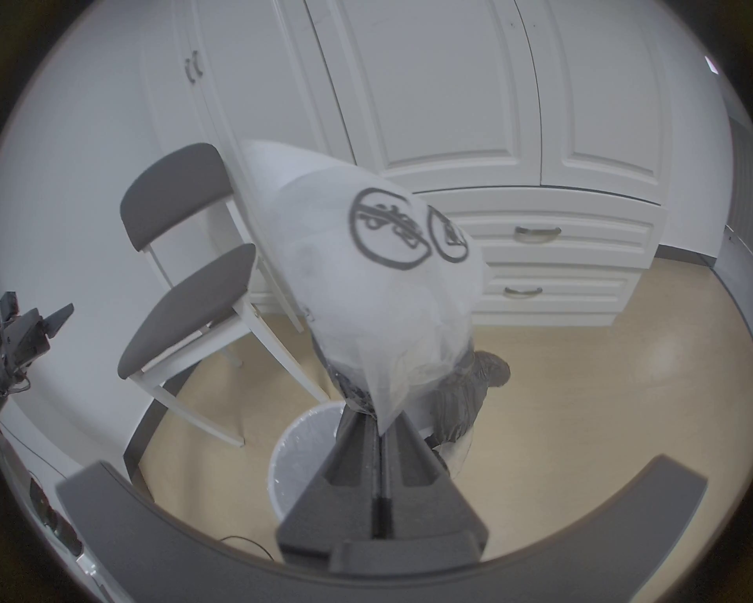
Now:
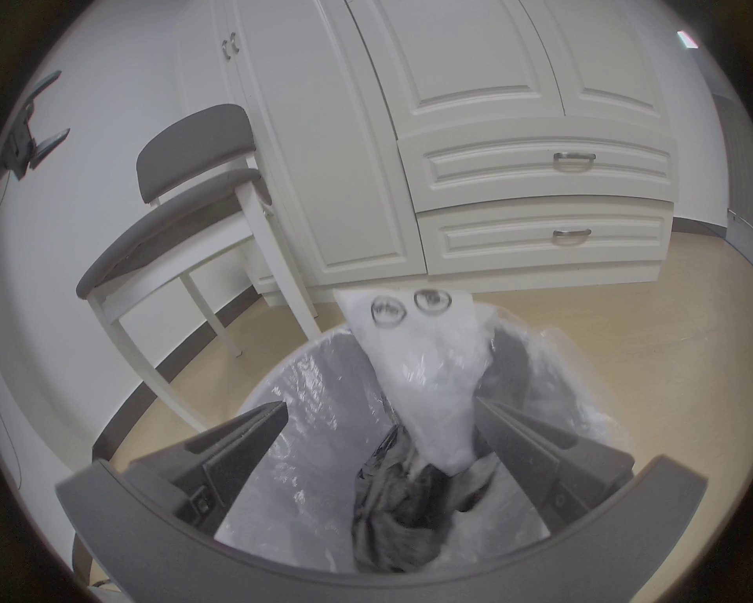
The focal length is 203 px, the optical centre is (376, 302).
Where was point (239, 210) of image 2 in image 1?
[237, 315]
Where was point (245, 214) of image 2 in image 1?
[242, 318]
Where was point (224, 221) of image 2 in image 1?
[228, 324]
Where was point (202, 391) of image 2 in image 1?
[213, 398]
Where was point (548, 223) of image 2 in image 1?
[501, 281]
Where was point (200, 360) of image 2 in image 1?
[205, 367]
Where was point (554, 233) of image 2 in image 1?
[505, 290]
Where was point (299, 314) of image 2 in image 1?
[290, 370]
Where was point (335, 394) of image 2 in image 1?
[317, 439]
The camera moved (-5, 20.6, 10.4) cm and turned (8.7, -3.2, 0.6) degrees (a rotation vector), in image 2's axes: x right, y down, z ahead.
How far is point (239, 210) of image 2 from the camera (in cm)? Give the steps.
Match in image 1: (237, 315)
Lens distortion: too large to triangulate
Depth by eye ≈ 23.7 cm
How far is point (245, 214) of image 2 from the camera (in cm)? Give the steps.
Match in image 1: (242, 318)
Lens distortion: too large to triangulate
Depth by eye ≈ 23.7 cm
